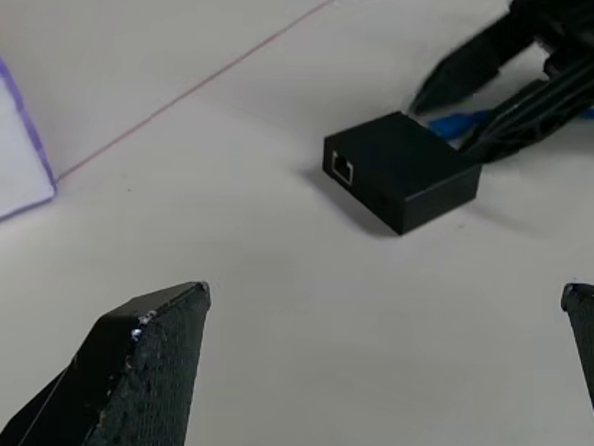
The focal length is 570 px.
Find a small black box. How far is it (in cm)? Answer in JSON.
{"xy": [390, 161], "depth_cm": 24.2}
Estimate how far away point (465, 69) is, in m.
0.291
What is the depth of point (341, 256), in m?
0.228
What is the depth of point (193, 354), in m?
0.096
